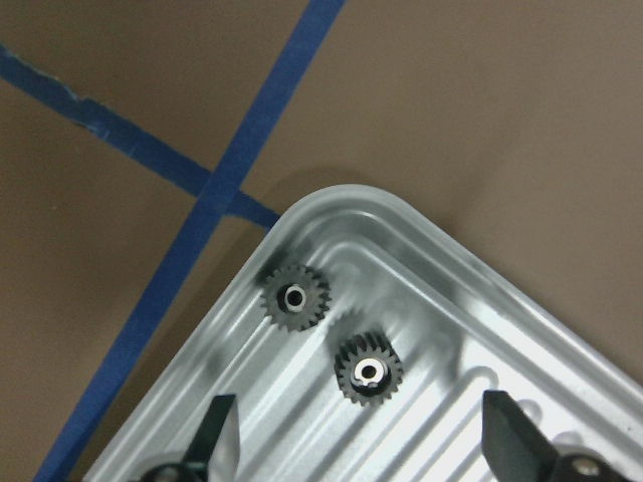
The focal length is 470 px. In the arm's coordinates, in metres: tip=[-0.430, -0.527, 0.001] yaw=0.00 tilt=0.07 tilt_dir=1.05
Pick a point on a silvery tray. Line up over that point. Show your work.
Silvery tray: at (472, 290)
Going straight down, the gripper lands at: (356, 403)
Gap right in the image ~ 0.040 m
Gap up in the image ~ 0.040 m
Image right, in the arm's axes = (cos(yaw), sin(yaw)) = (cos(0.00), sin(0.00)) = (1.000, 0.000)
Image up, in the arm's axes = (-sin(yaw), cos(yaw)) = (0.000, 1.000)
Move = gap right * image right + gap up * image up = 0.040 * (1.000, 0.000) + 0.040 * (0.000, 1.000) = (0.040, 0.040) m
Target = tip + move = (-0.430, -0.527) + (0.040, 0.040) = (-0.390, -0.487) m
Length of the move = sqrt(0.040**2 + 0.040**2) = 0.057 m
Already lined up (within 0.02 m)? 0.057 >= 0.02, so no
